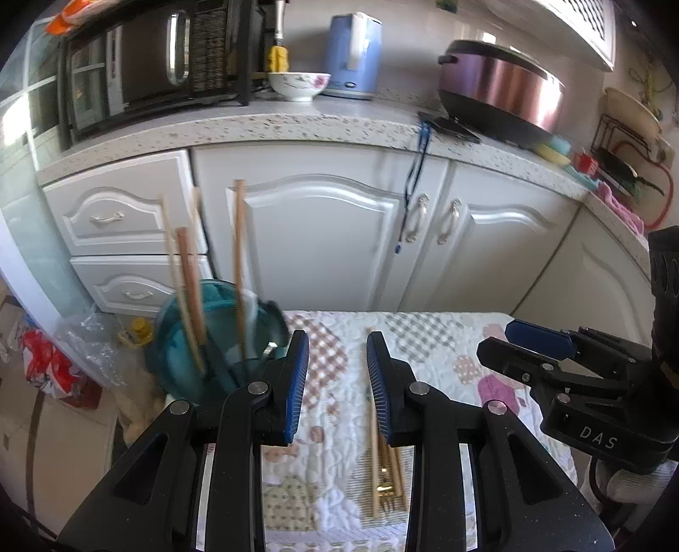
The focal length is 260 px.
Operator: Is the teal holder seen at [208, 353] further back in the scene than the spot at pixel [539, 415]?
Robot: no
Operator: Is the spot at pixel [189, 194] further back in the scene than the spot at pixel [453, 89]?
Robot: no
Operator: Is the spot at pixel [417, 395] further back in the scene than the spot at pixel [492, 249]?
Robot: no
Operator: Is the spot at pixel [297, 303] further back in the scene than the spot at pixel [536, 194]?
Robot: yes
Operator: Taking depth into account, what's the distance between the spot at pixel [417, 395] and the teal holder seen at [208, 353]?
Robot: 231 millimetres
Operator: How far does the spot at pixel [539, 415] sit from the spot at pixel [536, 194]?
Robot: 447 millimetres
